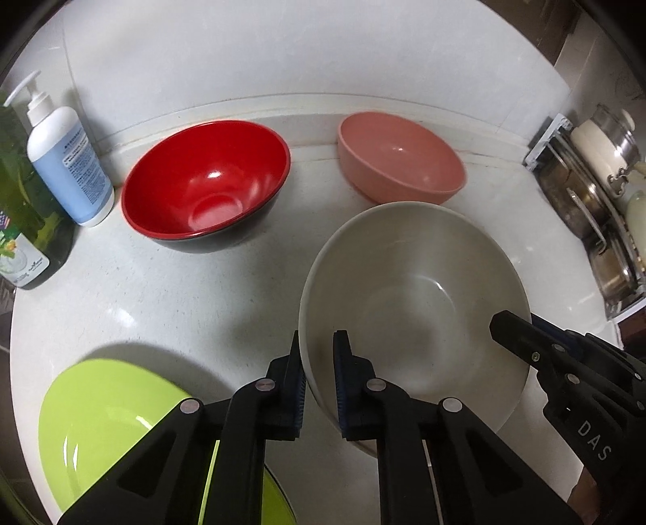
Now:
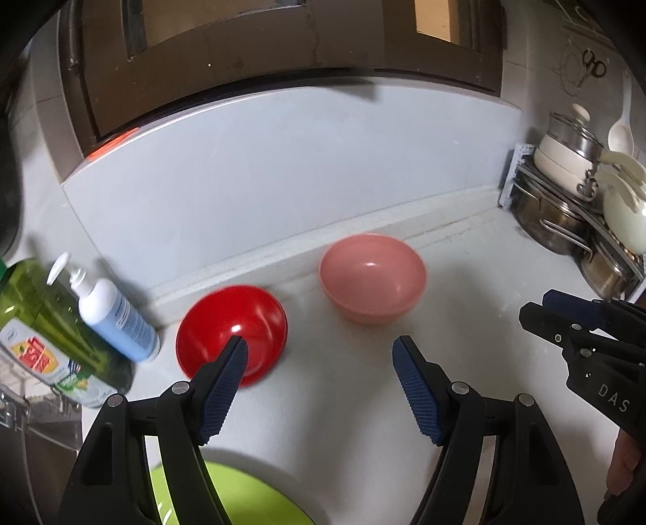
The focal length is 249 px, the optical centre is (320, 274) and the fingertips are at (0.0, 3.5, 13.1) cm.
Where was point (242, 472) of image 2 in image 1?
[156, 375]
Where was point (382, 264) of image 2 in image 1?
[411, 152]
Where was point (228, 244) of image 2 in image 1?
[232, 83]
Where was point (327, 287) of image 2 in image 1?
[347, 144]
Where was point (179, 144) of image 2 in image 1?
out of view
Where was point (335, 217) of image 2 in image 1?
[366, 90]
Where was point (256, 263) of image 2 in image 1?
[259, 113]
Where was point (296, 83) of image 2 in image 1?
out of view
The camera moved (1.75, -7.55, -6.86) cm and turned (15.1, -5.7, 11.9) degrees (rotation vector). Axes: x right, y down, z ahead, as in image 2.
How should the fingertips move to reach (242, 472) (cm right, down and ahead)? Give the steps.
Same point in image 1: (156, 375)
Lens distortion: too large to triangulate
Depth by eye ~ 16.5 cm
Right of the camera ~ -7.1 cm
Down from the camera ~ 18.1 cm
Offset = (right, down, depth) - fingertips = (-7.1, 18.1, 16.5) - (0.0, 3.5, 13.1) = (-7.1, 14.6, 3.4) cm
Between the fingers? no
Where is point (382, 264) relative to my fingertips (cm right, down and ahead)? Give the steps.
Same point in image 1: (411, 152)
Lens distortion: too large to triangulate
Depth by eye ~ 32.9 cm
Right of the camera ~ 8.4 cm
Down from the camera ~ -1.3 cm
Offset = (right, down, depth) - fingertips = (8.4, -1.3, 32.9) - (0.0, 3.5, 13.1) = (8.4, -4.8, 19.8) cm
Between the fingers? no
